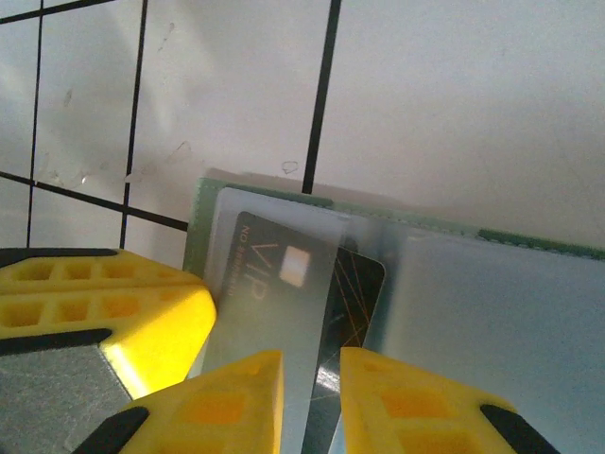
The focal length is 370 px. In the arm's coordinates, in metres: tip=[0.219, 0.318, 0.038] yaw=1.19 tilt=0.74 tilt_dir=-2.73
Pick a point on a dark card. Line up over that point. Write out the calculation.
Dark card: at (357, 284)
Spot straight below the gripper: (339, 352)
Gap right in the picture ~ 0.006 m
Gap up in the picture ~ 0.020 m
Picture right, in the arm's axes = (cos(yaw), sin(yaw)) = (cos(1.19), sin(1.19)) = (0.372, 0.928)
Picture up, in the arm's axes = (-sin(yaw), cos(yaw)) = (-0.928, 0.372)
Move = gap right * picture right + gap up * picture up = 0.006 * (0.372, 0.928) + 0.020 * (-0.928, 0.372) = (-0.016, 0.013) m
Target = tip + move = (0.219, 0.318) + (-0.016, 0.013) = (0.203, 0.331) m
Distance to move = sqrt((-0.016)**2 + 0.013**2) = 0.021 m
Already lined up (within 0.02 m)? 0.021 >= 0.02, so no
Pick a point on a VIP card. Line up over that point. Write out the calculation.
VIP card: at (269, 260)
Spot straight below the gripper: (339, 352)
Gap right in the picture ~ -0.023 m
Gap up in the picture ~ 0.026 m
Picture right, in the arm's axes = (cos(yaw), sin(yaw)) = (cos(1.19), sin(1.19)) = (0.372, 0.928)
Picture up, in the arm's axes = (-sin(yaw), cos(yaw)) = (-0.928, 0.372)
Move = gap right * picture right + gap up * picture up = -0.023 * (0.372, 0.928) + 0.026 * (-0.928, 0.372) = (-0.033, -0.012) m
Target = tip + move = (0.219, 0.318) + (-0.033, -0.012) = (0.186, 0.306) m
Distance to move = sqrt((-0.033)**2 + (-0.012)**2) = 0.035 m
Already lined up (within 0.02 m)? 0.035 >= 0.02, so no
